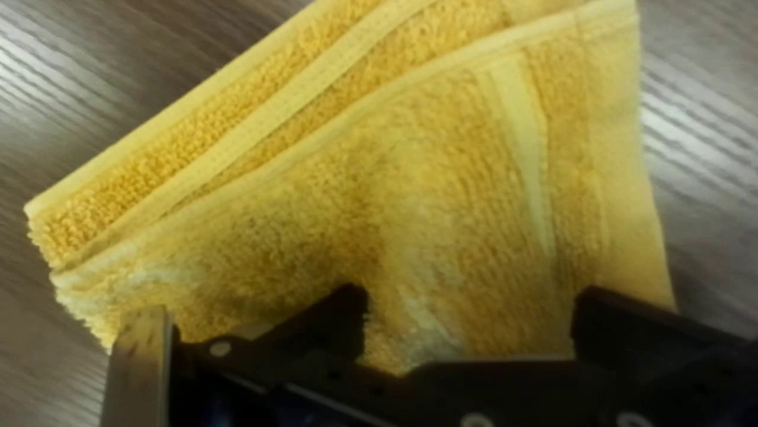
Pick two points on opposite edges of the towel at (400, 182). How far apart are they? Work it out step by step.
Actual span ≈ 19.1 cm
Opposite edges: (28, 220), (642, 158)
Span in the image = √((642 − 28)² + (220 − 158)²) = 617 px
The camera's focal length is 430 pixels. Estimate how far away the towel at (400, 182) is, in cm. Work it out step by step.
Depth = focal length × actual span ÷ span in the image = 430 × 19.1 ÷ 617 = 13.3 cm
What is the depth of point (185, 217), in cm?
13.5
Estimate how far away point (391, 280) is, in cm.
13.9
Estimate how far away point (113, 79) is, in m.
0.138
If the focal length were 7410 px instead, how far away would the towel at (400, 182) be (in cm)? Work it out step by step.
Depth = focal length × actual span ÷ span in the image = 7410 × 19.1 ÷ 617 = 229.4 cm
